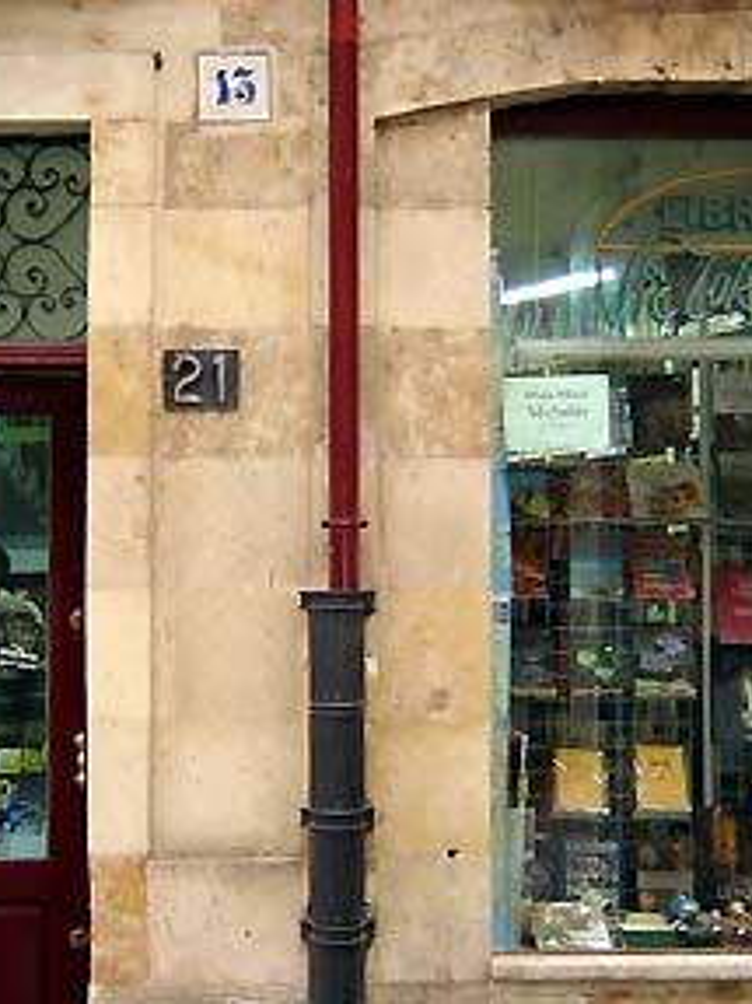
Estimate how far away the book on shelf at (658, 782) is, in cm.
612.1
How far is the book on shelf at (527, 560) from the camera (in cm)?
608.6
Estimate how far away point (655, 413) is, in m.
6.15
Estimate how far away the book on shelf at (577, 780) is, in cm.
609.4
